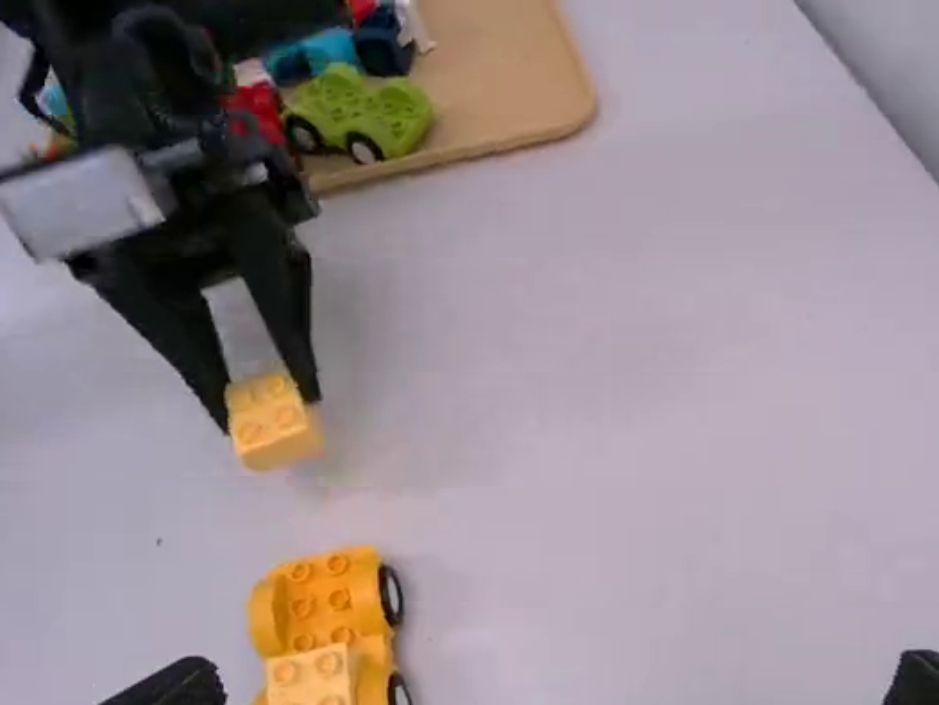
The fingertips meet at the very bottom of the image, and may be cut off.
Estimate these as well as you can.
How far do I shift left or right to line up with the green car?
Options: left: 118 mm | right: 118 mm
left: 118 mm
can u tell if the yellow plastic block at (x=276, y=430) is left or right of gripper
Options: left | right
left
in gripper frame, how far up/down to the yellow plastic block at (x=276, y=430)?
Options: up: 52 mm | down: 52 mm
down: 52 mm
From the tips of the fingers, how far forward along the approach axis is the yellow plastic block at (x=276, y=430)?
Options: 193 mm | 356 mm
193 mm
